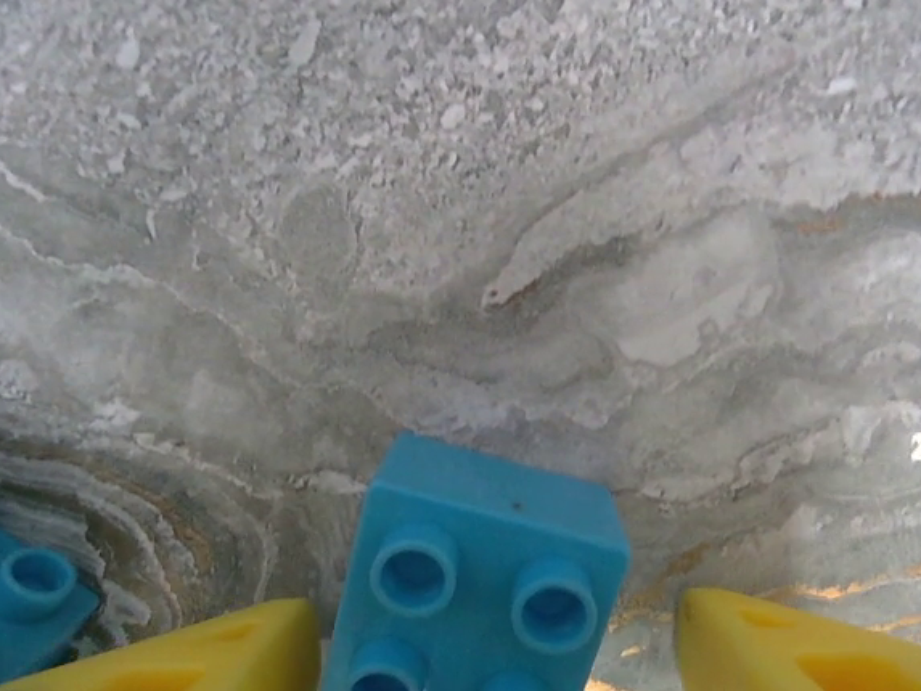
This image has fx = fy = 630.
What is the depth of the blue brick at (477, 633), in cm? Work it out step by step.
True size ≈ 3.2 cm
Opposite edges: (342, 597), (591, 664)
Size in the image = √((591 − 342)² + (664 − 597)²) = 258 px
Distance from the camera = focal length × true size ÷ size in the image = 630 × 3.2 ÷ 258 = 7.8 cm
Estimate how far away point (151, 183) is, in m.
0.08
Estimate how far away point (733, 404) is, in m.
0.09
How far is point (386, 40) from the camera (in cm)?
7.8
